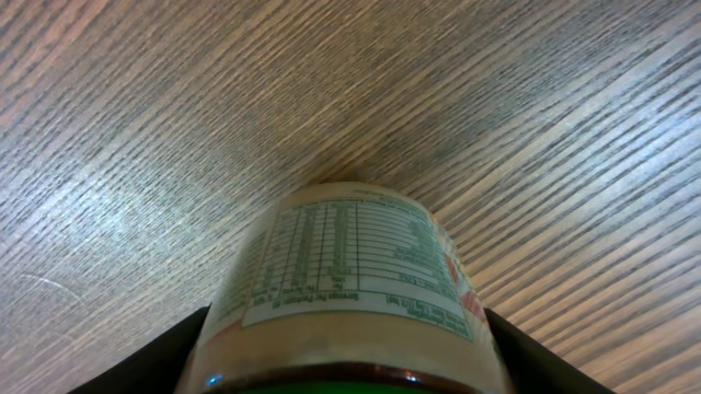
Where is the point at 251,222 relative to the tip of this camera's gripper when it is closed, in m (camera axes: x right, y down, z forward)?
(-0.036, -0.025, 0.038)

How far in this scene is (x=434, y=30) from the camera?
112mm

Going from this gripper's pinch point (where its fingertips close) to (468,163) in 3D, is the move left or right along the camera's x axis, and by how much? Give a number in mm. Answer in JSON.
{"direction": "right", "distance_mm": 43}

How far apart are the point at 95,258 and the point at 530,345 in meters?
0.151

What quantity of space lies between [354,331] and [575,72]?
0.114m

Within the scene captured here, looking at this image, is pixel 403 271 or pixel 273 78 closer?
pixel 403 271

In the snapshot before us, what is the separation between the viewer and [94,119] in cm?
12.0

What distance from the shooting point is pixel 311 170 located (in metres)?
0.127

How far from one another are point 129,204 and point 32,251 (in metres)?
0.046

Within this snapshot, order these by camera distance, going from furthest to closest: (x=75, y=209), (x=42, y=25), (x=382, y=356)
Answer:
1. (x=75, y=209)
2. (x=42, y=25)
3. (x=382, y=356)

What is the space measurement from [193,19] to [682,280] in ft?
0.687

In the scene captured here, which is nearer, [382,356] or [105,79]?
[382,356]

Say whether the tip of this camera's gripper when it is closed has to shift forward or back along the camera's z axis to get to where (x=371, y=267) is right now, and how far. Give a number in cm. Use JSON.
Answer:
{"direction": "back", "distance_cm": 2.5}

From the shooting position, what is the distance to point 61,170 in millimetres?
126

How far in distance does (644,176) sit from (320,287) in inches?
5.23

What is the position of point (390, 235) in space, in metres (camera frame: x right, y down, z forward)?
(0.010, 0.009, 0.081)

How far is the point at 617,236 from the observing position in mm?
137

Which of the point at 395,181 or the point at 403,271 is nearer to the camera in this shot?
the point at 403,271

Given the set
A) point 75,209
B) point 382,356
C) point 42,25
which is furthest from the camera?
point 75,209

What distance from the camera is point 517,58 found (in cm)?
11.5

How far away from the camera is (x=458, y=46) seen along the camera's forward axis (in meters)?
0.114

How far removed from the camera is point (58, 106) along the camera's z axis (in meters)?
0.118

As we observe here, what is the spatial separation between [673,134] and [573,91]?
0.041m

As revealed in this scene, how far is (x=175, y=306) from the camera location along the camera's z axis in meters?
0.145

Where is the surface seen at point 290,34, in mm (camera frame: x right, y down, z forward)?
(-18, -51, 112)

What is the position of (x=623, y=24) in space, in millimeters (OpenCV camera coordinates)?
(88, -55, 112)

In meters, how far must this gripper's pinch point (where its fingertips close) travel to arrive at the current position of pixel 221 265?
0.066
